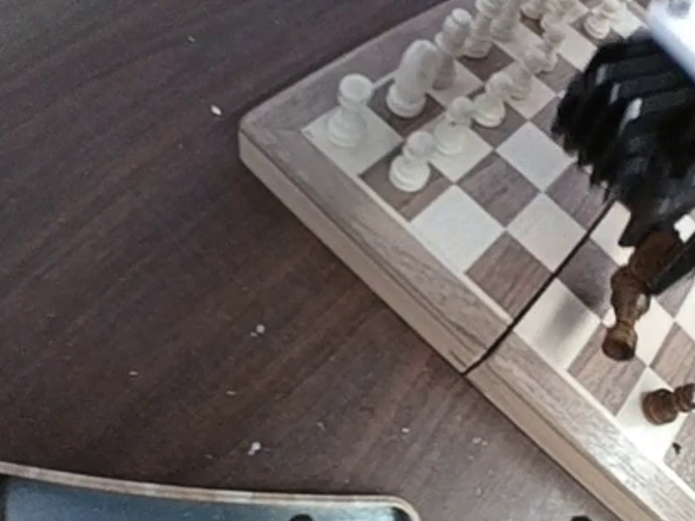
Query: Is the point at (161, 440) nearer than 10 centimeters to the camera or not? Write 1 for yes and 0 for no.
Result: 0
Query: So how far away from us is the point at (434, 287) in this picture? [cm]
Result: 22.1 centimeters
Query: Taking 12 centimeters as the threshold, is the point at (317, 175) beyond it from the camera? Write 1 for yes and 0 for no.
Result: 1
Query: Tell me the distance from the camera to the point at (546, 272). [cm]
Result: 23.2 centimeters
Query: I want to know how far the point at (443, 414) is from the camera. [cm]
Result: 22.6 centimeters
